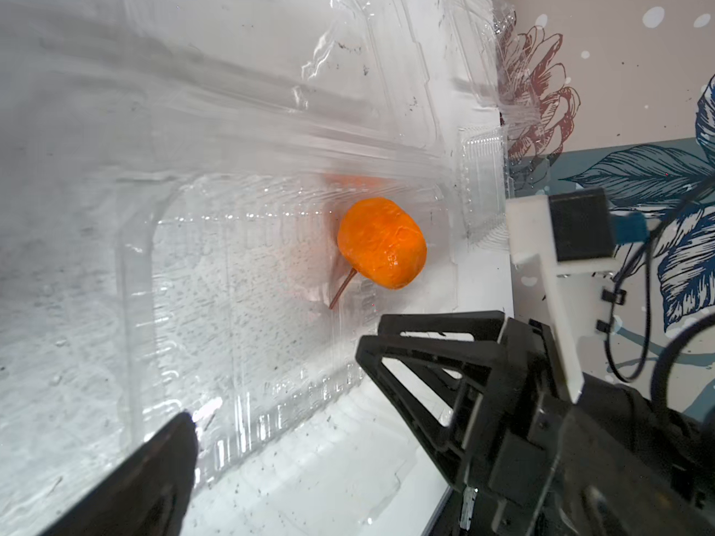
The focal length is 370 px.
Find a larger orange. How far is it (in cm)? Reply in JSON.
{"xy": [380, 235], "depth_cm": 22.0}
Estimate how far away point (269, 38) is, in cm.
20.7
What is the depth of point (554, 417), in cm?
15.0
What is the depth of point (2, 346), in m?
0.12
